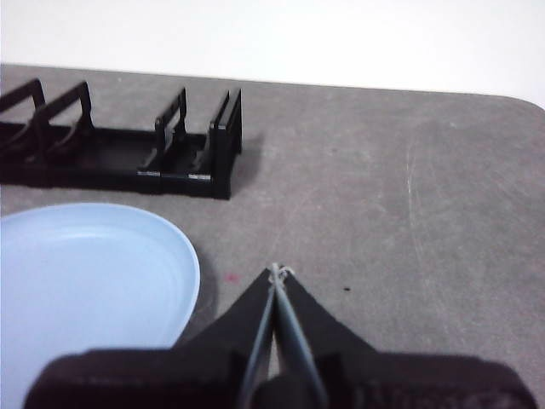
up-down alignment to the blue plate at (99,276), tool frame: down: 8.5 centimetres
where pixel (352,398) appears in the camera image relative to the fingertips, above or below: below
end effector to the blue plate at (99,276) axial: 13.7 centimetres
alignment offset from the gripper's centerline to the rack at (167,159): left: 12.0 centimetres, then down: 3.4 centimetres
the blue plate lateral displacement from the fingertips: left: 13.6 centimetres
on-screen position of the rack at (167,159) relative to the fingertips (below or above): above
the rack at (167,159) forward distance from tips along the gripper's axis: 28.7 centimetres
